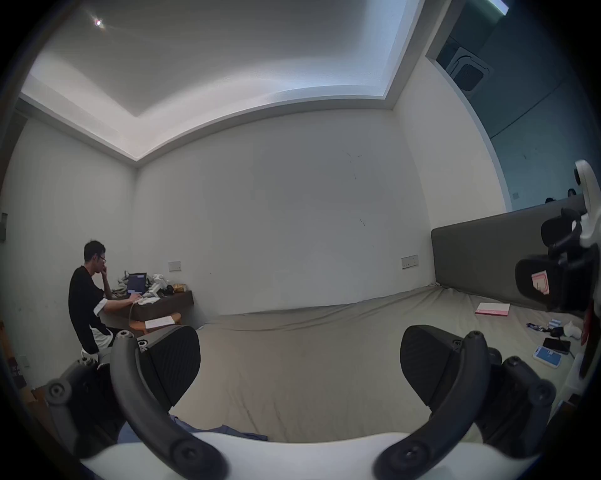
what is distance of the spot at column 413, row 132 to the camera
(in m) Digits only. 1.26
how far away is the spot at column 300, row 222 from the camera in this shot
(in m) Digits only. 1.44
Is distance camera to the spot at column 211, row 338 smaller than 0.5 metres? Answer yes or no. No.
